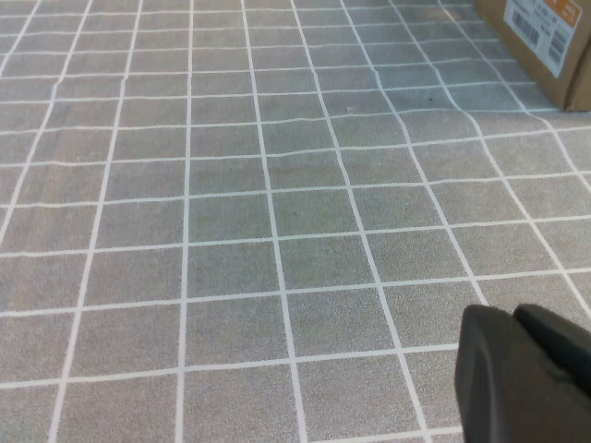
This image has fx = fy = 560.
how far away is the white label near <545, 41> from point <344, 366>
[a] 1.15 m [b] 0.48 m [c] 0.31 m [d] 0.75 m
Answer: [c]
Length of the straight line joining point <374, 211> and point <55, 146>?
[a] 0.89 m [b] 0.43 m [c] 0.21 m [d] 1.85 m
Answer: [c]
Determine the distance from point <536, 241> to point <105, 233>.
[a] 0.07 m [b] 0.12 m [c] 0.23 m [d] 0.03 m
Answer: [c]
